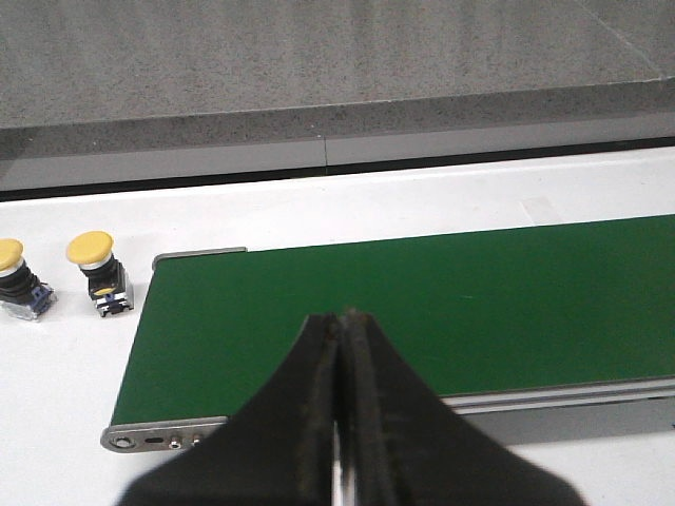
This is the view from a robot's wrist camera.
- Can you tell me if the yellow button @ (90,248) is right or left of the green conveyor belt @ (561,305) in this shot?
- left
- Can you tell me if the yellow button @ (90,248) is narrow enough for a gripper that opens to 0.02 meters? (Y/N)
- N
